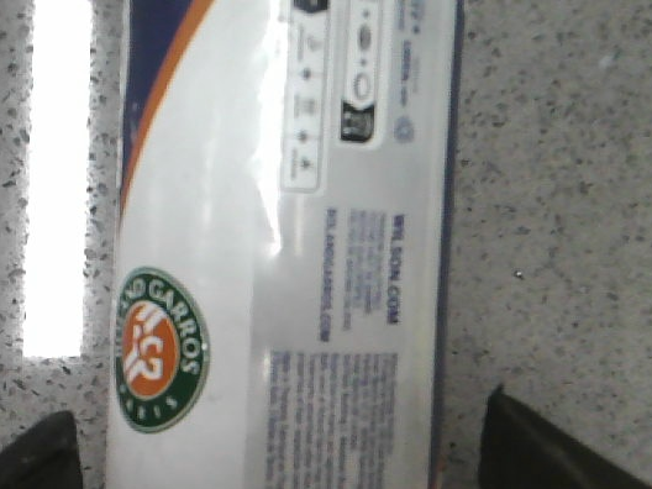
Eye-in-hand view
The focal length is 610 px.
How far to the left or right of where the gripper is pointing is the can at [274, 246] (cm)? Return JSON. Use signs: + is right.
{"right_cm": -0.2}
